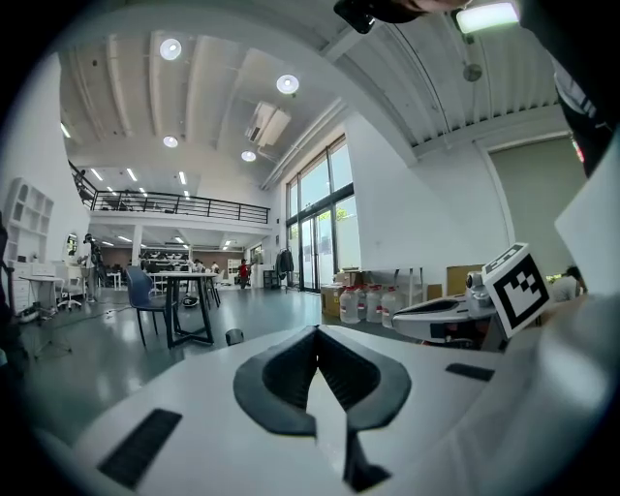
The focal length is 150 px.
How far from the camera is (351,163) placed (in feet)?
9.332

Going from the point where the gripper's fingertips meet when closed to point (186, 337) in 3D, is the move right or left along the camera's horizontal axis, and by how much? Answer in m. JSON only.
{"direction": "left", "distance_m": 1.351}

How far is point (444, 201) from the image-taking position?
156.8cm

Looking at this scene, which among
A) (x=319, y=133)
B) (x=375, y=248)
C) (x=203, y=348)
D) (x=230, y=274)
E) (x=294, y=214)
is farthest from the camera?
(x=230, y=274)

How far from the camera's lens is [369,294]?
6.318ft

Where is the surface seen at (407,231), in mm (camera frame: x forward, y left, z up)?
(2021, -1456, 334)

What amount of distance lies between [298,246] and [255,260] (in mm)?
2839

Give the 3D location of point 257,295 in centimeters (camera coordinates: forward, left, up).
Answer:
(407.2, 163.2, -127.7)

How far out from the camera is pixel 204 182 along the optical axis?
488.9cm

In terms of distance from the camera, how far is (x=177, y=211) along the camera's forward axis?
171.17 inches

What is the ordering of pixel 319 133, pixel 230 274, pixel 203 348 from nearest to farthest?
1. pixel 203 348
2. pixel 319 133
3. pixel 230 274

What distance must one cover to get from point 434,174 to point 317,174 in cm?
342.5

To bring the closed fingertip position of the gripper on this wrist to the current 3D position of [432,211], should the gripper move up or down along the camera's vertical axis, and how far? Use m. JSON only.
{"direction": "up", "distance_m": 0.639}

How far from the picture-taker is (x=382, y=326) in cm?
168.5

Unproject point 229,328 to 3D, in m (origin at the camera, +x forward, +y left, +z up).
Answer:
(1.664, 1.107, -1.012)

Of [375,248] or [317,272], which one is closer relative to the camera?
[375,248]

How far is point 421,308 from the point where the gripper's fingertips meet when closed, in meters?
0.174

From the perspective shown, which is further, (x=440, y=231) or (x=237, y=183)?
(x=237, y=183)

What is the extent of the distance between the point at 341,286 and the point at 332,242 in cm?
162.2

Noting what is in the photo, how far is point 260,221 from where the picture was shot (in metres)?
6.121

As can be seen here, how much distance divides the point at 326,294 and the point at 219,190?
5.964 metres

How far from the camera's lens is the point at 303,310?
2.659 metres

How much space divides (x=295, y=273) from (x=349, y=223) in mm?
2704

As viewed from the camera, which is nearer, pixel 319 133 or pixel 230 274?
pixel 319 133

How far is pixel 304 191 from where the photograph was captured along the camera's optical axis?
15.860 feet

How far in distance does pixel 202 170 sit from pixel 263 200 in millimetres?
2958

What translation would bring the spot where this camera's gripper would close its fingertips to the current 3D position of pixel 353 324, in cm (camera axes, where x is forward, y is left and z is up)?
(178.5, -55.5, -94.6)
